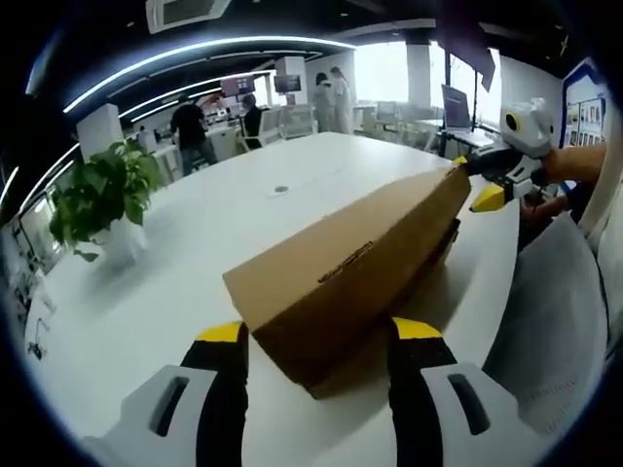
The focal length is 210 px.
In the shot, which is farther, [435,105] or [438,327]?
[435,105]

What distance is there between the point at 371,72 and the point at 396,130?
6.360ft

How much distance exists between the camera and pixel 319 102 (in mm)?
3303

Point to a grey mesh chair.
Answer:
(556, 320)

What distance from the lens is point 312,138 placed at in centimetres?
112.3

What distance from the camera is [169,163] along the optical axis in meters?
2.59

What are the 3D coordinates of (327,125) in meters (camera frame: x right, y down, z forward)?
(0.157, -1.987, 3.510)

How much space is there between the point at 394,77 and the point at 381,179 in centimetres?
514.2

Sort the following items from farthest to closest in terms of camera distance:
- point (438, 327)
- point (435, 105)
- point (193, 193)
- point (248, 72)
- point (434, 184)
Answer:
point (248, 72)
point (435, 105)
point (193, 193)
point (438, 327)
point (434, 184)

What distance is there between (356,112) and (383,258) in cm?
517.6

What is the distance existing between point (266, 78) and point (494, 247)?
7296 millimetres

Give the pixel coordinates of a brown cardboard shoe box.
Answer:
(340, 281)

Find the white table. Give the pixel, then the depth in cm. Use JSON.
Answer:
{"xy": [195, 233], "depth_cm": 44.3}

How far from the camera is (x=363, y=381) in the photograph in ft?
0.60

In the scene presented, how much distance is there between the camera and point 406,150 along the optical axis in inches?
33.63

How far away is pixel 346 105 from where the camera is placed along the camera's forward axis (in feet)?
11.08

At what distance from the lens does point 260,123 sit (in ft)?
7.63

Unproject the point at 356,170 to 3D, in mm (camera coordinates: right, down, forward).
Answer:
(125, -203, 656)

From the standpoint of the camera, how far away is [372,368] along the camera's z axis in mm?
196

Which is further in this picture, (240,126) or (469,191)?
(240,126)
